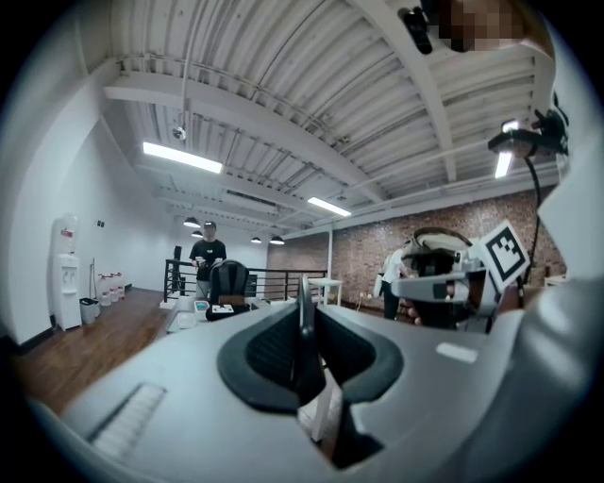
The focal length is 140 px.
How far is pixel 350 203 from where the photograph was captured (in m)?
3.881

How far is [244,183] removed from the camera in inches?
117.06

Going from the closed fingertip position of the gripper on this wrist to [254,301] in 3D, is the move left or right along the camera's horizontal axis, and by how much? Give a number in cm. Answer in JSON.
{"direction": "left", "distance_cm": 44.4}

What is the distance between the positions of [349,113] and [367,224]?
2929 millimetres

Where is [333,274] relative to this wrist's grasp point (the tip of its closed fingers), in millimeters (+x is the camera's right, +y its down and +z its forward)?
(980, 1133, 4314)

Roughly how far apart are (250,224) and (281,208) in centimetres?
188.7

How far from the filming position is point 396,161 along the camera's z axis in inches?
81.02

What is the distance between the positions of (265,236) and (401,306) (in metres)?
5.232

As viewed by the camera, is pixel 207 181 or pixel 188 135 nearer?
pixel 188 135

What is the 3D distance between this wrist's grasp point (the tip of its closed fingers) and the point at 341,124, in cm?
220.1

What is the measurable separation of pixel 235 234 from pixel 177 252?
2408mm

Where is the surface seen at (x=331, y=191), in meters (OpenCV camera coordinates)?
(0.710, -1.117, 3.365)

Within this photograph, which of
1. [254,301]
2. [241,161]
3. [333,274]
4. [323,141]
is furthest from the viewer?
[333,274]

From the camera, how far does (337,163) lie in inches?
79.02

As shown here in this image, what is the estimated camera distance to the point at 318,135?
1796 millimetres

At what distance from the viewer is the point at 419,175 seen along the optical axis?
2244 mm

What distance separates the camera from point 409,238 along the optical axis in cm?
284.7

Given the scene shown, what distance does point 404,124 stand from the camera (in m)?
1.330

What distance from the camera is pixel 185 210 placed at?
434.1cm

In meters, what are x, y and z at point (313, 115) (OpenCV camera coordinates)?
(0.139, -1.553, 1.479)

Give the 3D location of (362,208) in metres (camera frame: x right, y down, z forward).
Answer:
(1.479, -0.700, 3.313)

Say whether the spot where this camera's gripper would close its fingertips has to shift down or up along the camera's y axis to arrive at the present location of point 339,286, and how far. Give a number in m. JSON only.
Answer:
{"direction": "down", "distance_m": 1.173}

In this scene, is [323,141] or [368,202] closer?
[323,141]

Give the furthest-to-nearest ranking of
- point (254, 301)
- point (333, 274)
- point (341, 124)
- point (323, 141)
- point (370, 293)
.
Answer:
point (333, 274), point (370, 293), point (323, 141), point (341, 124), point (254, 301)

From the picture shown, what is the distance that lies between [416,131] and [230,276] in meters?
2.777

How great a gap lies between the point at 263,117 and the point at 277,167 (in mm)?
1242

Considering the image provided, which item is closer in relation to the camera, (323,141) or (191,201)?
(323,141)
